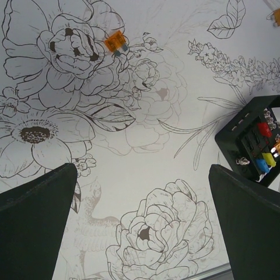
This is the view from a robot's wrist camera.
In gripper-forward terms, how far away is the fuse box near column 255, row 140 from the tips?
9.1 cm.
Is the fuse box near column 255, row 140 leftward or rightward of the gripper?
The fuse box near column 255, row 140? right.
